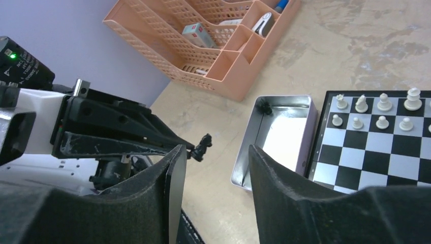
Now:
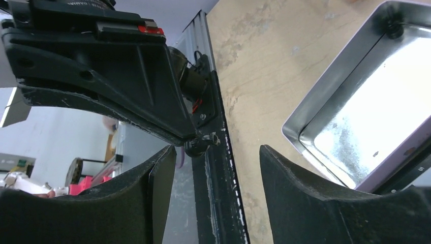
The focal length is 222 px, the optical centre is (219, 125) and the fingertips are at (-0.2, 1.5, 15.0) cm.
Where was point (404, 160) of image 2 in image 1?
[304, 170]
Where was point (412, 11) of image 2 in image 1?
[271, 99]
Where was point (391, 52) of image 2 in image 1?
[271, 121]
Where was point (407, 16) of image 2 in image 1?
[270, 102]
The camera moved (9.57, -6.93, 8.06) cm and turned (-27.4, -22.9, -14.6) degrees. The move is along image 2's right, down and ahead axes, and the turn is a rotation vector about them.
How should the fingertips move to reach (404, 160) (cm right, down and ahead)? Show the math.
In image 1: (304, 170)
Lens distortion: small
With the camera's turn undone = (304, 170) rotated by (27.4, 22.9, 14.6) degrees = (426, 99)
Disparity in y = 99 − 160 = -61 px
Pixels from centre = 99 − 125 = -26 px
Depth = (focal length × move down − pixels from centre × move ahead) / disparity = (222 × (-6.93) − (-26) × 8.06) / (-61) = (-1538.46 − (-209.56)) / (-61) = -1328.9 / (-61) = 21.8 cm
Right of the camera ≈ 18.5 cm
Down from the camera ≈ 3.5 cm
From the fingertips = (right, down, depth) − fingertips = (18.5, 3.5, 21.8) − (-0.2, 1.5, 15.0) = (18.7, 2.0, 6.8) cm
Between the fingers? no
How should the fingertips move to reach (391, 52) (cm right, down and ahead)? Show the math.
In image 1: (271, 121)
Lens distortion: small
With the camera's turn undone = (271, 121) rotated by (27.4, 22.9, 14.6) degrees = (413, 24)
Disparity in y = 24 − 52 = -28 px
Pixels from centre = 24 − 125 = -101 px
Depth = (focal length × move down − pixels from centre × move ahead) / disparity = (222 × (-6.93) − (-101) × 8.06) / (-28) = (-1538.46 − (-814.06)) / (-28) = -724.4 / (-28) = 25.9 cm
Right of the camera ≈ 20.4 cm
Down from the camera ≈ -8.7 cm
From the fingertips = (right, down, depth) − fingertips = (20.4, -8.7, 25.9) − (-0.2, 1.5, 15.0) = (20.6, -10.2, 10.9) cm
Between the fingers? no
